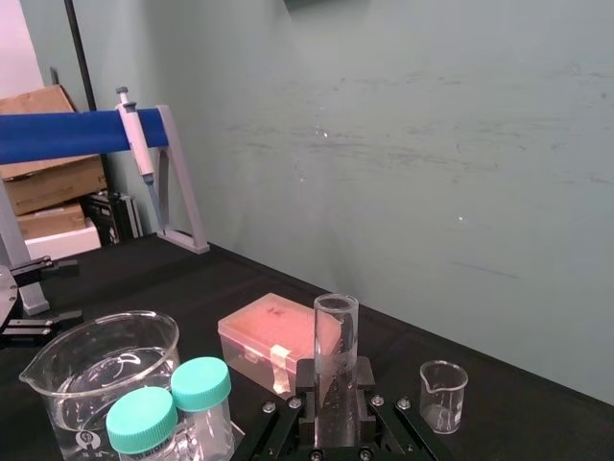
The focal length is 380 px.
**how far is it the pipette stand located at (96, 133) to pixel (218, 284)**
0.315 metres

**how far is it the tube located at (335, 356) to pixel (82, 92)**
2.173 metres

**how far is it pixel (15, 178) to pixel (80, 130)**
1.274 metres

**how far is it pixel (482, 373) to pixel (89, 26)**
1.889 metres

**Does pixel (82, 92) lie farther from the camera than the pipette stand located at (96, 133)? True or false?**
true

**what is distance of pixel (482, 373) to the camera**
0.392 metres

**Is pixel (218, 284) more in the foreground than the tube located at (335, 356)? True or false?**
false

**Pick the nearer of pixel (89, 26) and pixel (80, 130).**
pixel (80, 130)

